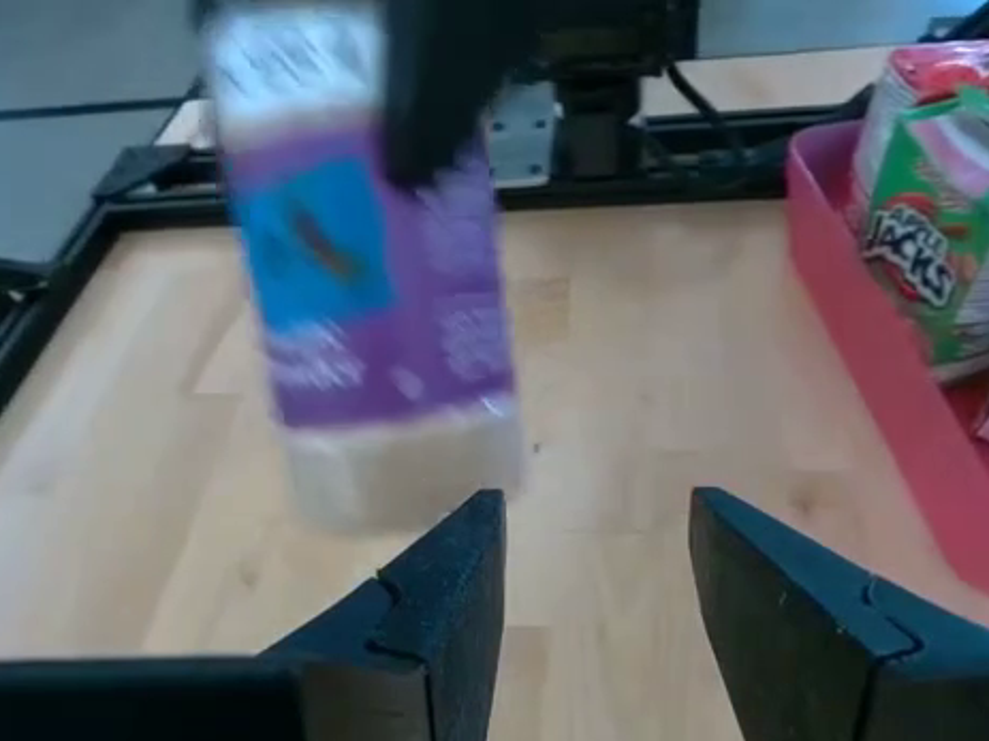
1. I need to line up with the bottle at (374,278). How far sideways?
32 mm to the left
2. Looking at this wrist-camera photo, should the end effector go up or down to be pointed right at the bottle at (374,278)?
up
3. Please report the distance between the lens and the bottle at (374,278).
approx. 98 mm
